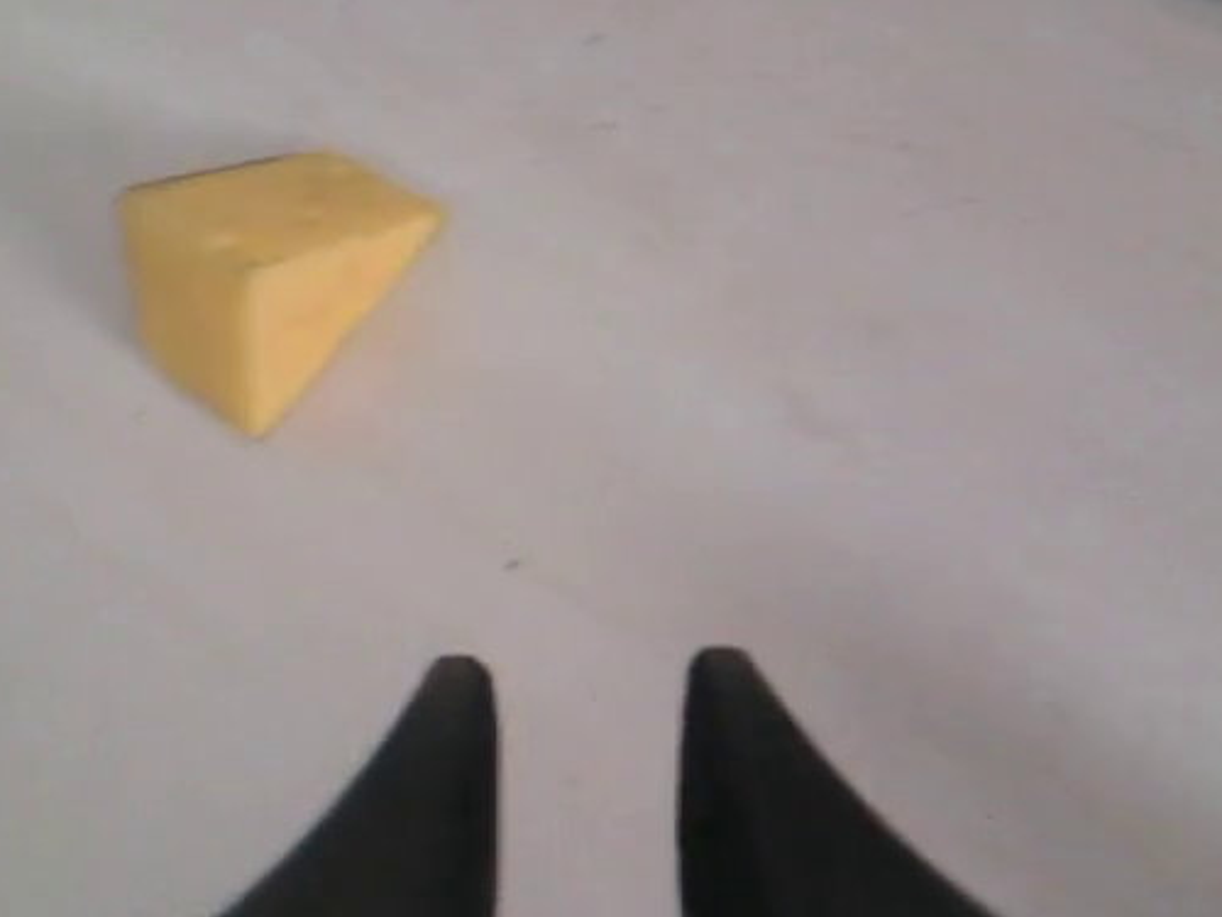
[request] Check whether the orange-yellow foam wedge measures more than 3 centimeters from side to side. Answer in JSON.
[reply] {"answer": true}
